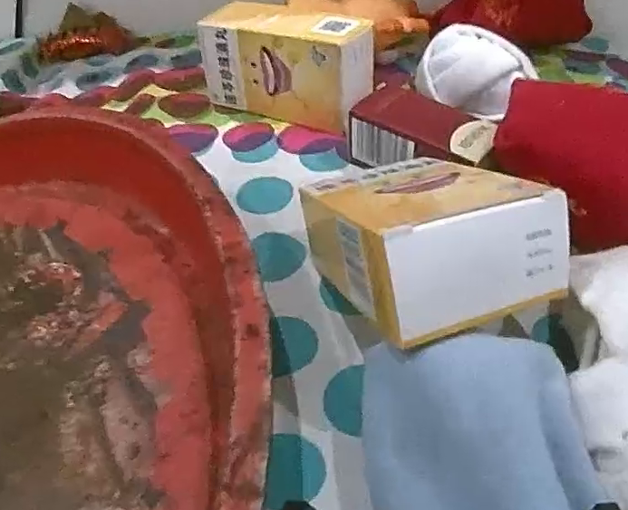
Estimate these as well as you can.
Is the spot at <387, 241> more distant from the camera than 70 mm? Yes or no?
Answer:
Yes.
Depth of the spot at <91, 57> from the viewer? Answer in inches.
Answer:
The spot at <91, 57> sits about 14.2 in away.
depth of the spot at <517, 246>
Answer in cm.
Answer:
Around 12.7 cm.
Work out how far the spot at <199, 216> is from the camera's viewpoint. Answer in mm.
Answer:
Maybe 180 mm.
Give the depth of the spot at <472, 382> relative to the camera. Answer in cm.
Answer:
The depth is 11.7 cm.
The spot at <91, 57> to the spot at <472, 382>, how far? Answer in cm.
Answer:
Straight line: 36.0 cm.
